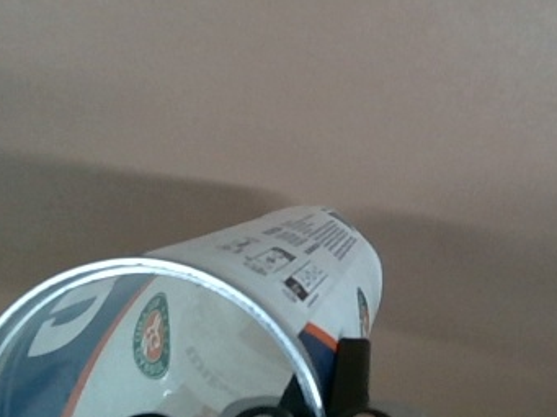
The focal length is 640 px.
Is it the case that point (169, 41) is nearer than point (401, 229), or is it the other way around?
point (169, 41)

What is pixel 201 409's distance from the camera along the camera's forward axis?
20.3 cm

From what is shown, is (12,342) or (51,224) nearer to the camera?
(12,342)

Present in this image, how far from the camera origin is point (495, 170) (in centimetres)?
38.2

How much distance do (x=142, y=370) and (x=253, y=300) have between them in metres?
0.073

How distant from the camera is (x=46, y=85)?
374 millimetres

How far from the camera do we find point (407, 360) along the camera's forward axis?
411 mm

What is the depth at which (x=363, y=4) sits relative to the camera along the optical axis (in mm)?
361

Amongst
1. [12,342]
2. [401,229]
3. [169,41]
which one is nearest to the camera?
[12,342]

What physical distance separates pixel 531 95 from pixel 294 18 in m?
0.153

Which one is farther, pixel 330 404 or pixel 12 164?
pixel 12 164

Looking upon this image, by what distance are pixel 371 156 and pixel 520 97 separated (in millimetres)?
100

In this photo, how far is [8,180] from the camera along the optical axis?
387 millimetres

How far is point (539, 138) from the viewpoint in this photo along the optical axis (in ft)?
1.239

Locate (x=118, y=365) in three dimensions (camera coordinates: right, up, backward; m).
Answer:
(-0.045, -0.044, -0.193)

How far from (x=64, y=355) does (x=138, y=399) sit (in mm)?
27

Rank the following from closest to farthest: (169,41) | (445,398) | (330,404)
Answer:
(330,404) < (169,41) < (445,398)

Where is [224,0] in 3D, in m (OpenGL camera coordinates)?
(-0.030, 0.118, -0.362)

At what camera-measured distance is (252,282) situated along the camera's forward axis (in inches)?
5.86

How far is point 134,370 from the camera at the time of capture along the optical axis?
0.196 meters

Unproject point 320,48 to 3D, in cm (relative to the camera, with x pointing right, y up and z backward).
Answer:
(2.5, 9.4, -36.7)

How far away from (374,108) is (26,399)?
0.260 meters

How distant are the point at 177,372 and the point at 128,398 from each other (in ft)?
0.058
